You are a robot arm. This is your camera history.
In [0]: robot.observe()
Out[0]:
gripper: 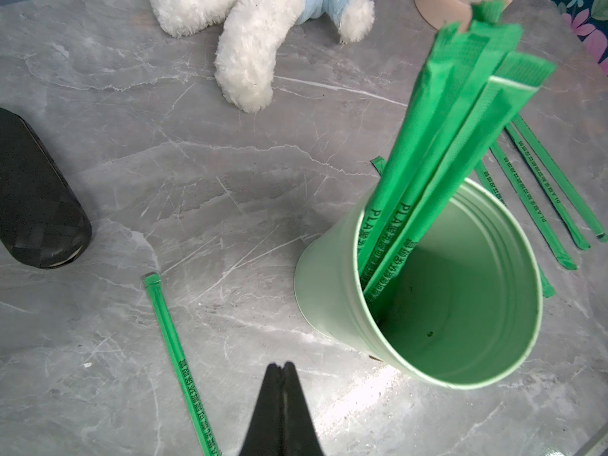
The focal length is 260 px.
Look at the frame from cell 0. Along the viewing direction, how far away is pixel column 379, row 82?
About 36.1 cm.
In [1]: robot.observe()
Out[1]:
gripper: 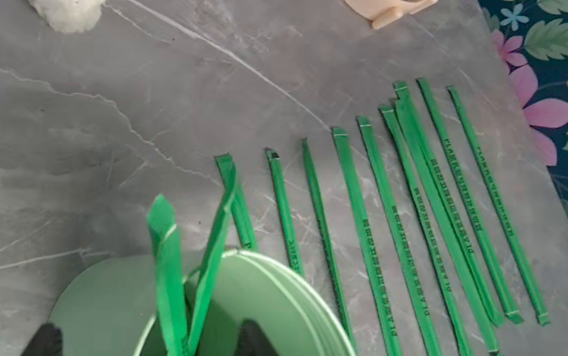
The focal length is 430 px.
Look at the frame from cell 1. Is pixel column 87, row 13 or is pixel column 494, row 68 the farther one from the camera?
Pixel column 494, row 68.
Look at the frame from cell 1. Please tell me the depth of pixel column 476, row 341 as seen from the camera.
About 49.1 cm.
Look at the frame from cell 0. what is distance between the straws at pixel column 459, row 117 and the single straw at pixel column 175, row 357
About 26.7 cm.
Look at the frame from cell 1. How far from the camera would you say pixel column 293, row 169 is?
About 40.0 cm.
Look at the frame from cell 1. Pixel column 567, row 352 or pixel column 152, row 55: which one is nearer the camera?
Pixel column 152, row 55.
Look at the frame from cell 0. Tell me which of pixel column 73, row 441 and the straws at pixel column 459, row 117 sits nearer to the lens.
The straws at pixel column 459, row 117.
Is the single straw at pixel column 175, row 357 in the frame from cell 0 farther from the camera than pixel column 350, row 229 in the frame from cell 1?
No.
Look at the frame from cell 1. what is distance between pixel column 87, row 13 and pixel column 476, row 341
About 44.1 cm.
